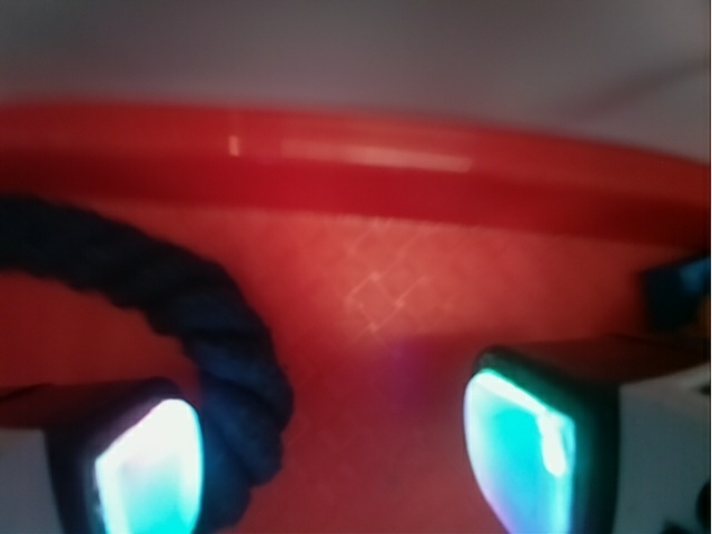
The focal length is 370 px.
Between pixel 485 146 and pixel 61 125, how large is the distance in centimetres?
9.3

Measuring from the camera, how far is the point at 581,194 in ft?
0.266

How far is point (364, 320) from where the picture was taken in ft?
0.291

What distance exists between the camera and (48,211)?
7.9 centimetres

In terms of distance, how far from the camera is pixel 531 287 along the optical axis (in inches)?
3.61

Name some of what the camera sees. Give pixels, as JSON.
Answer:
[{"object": "rope", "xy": [210, 334]}]

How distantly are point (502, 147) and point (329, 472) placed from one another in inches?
3.32

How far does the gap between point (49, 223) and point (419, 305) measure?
3.46 inches

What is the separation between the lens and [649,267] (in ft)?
0.310

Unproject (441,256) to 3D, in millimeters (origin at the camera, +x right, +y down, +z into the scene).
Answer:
(26, -4, 91)

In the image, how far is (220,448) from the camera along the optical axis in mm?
72

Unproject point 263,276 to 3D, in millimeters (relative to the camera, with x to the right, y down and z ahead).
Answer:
(-18, 1, 88)

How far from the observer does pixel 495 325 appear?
91mm

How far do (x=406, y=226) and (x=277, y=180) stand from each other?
33 millimetres

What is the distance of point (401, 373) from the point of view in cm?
8.8
